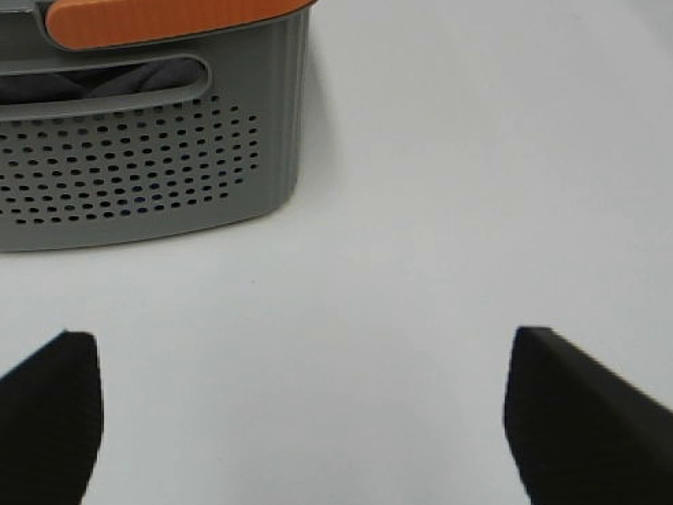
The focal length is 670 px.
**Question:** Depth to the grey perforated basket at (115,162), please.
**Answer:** 373mm

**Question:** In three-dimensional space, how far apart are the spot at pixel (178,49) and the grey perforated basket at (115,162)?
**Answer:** 85mm

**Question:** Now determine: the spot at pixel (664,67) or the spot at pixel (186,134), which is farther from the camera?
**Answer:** The spot at pixel (664,67)

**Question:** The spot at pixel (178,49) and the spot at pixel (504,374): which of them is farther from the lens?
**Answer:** The spot at pixel (504,374)

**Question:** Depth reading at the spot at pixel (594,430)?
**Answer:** 95mm

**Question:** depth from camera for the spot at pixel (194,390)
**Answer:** 386mm

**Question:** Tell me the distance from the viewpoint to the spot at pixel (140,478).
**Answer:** 356mm

